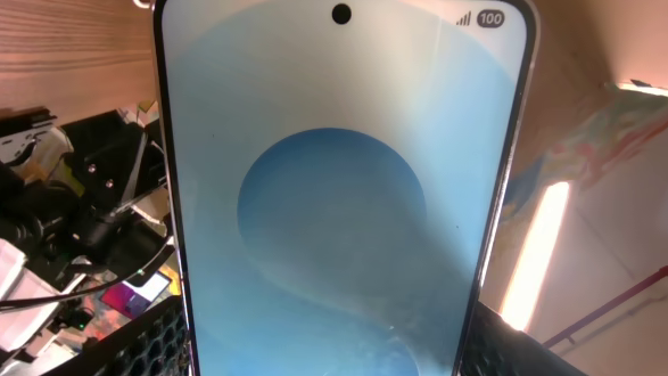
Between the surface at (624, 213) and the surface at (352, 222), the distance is 1.980 m.
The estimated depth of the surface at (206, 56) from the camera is 0.068 m.
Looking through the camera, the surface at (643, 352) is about 1.442 m away.
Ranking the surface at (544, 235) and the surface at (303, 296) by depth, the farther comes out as the surface at (544, 235).
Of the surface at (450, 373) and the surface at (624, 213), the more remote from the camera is the surface at (624, 213).
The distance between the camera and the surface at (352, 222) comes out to 0.079 m.
